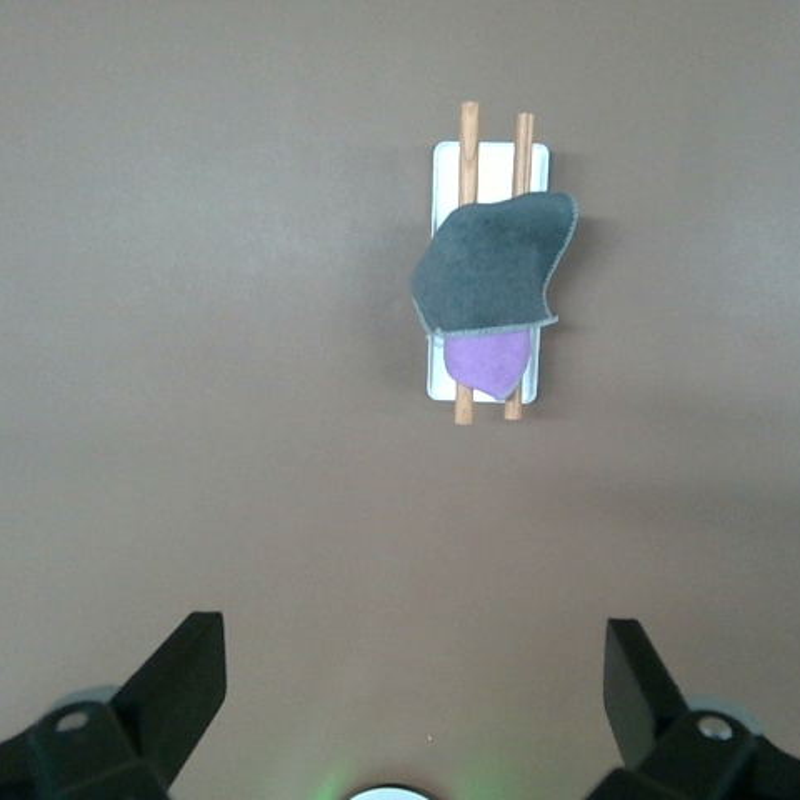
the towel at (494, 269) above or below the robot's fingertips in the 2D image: above
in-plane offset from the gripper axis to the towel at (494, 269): 4 centimetres right / 14 centimetres up
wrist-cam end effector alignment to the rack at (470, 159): 2 centimetres right / 22 centimetres up
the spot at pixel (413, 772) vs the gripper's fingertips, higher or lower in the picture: lower
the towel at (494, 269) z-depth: 49 centimetres
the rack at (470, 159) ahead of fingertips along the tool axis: 33 centimetres
